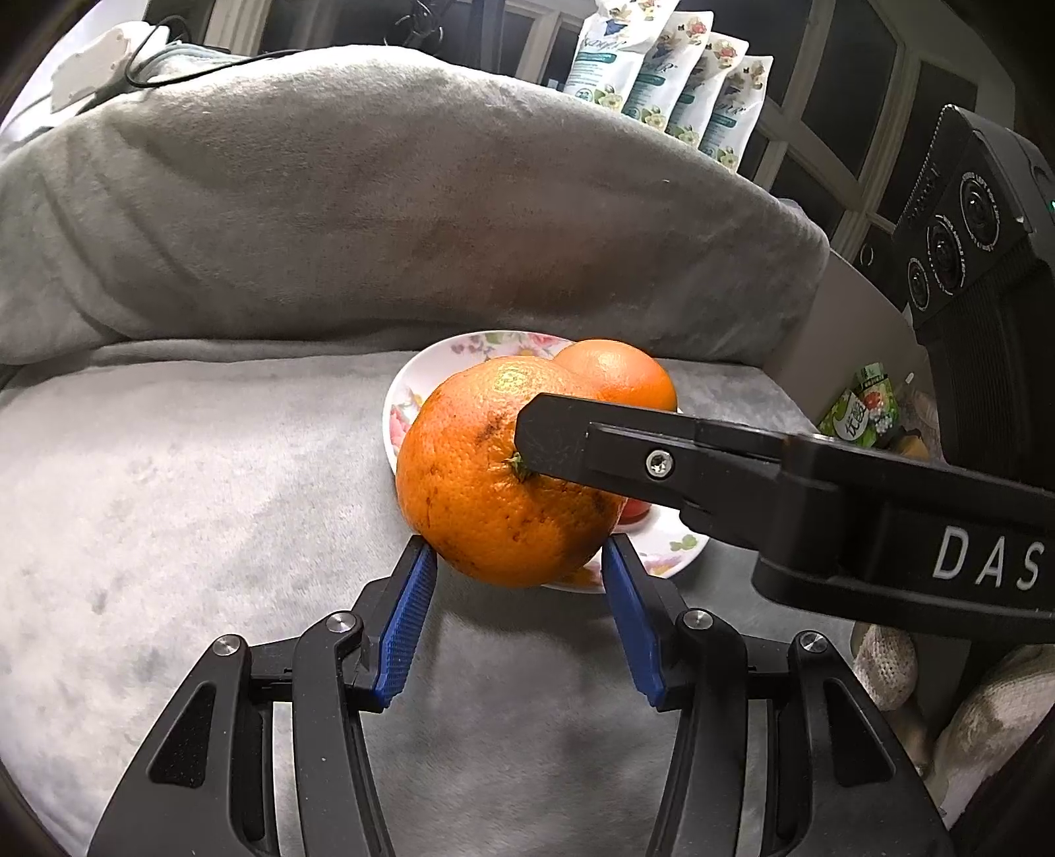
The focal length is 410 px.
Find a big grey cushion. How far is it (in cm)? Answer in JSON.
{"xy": [188, 492], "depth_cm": 14.7}
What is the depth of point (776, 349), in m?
0.41
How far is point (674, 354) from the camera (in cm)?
36.2
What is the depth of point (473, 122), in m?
0.17
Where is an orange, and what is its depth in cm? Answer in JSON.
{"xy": [507, 525], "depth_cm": 10.3}
